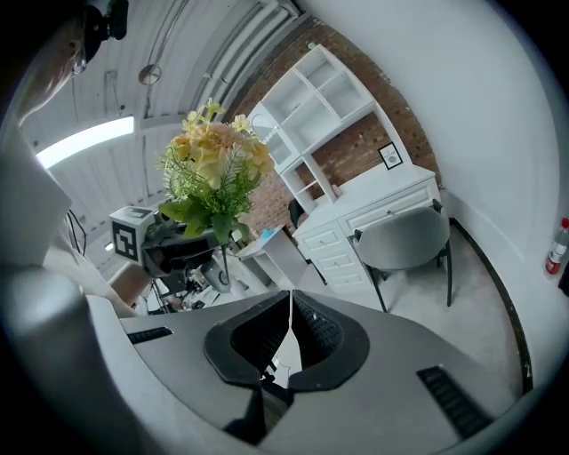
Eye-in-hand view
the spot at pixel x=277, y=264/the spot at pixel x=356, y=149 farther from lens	The spot at pixel x=277, y=264.
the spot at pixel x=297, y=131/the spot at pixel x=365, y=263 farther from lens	The spot at pixel x=297, y=131.
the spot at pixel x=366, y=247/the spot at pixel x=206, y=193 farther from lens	The spot at pixel x=366, y=247.
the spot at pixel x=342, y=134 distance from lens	1053 mm.
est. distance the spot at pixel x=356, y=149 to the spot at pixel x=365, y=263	1035 mm.
